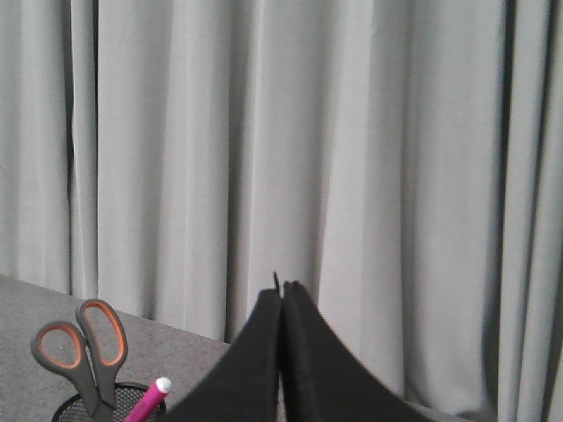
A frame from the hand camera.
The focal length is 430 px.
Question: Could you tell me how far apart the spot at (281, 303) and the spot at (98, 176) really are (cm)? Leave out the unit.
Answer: 76.3

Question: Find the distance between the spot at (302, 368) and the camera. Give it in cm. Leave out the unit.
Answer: 7.5

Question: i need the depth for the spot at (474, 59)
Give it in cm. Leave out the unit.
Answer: 52.3

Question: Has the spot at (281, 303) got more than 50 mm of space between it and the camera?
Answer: yes

